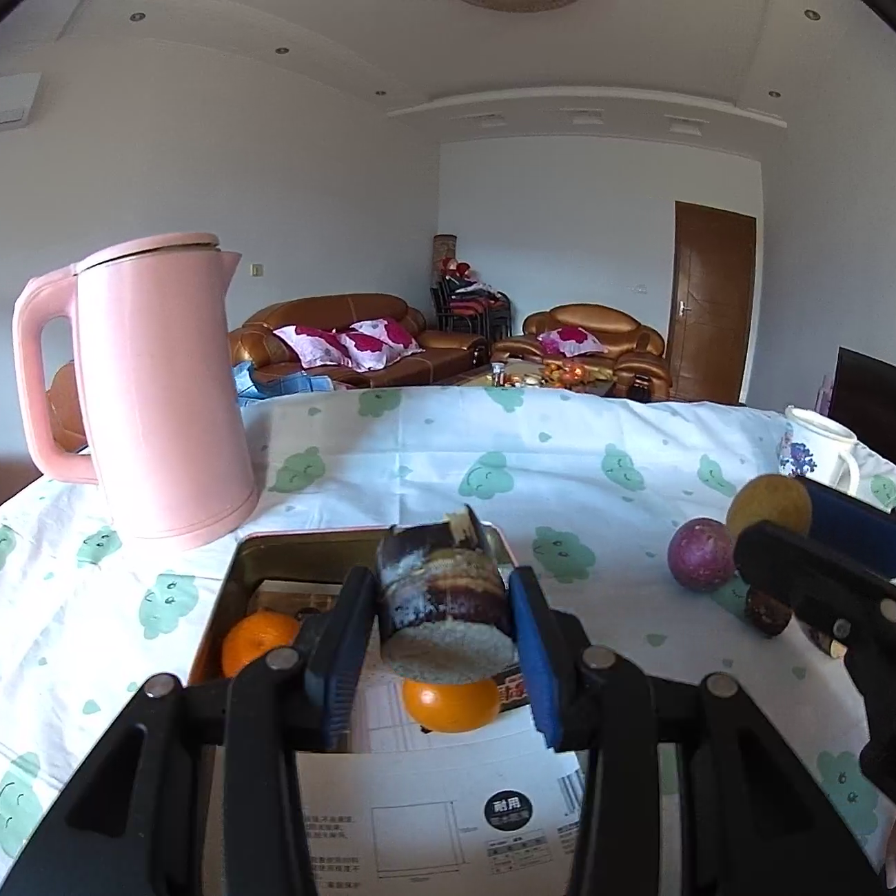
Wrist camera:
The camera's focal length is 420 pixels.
If this photo were rotated 90 degrees clockwise, would the orange at (267,630) be above or below the dark cut stub at (443,608)?
Answer: above
Numbering the items starting from the image's left edge, which gets number 1, the dark cut stub at (443,608) or the purple fruit at (699,552)?
Answer: the dark cut stub
From the camera's viewpoint, should the purple fruit at (699,552) be moved right or left to close the sideways gap to the orange at (267,630)?
Answer: left
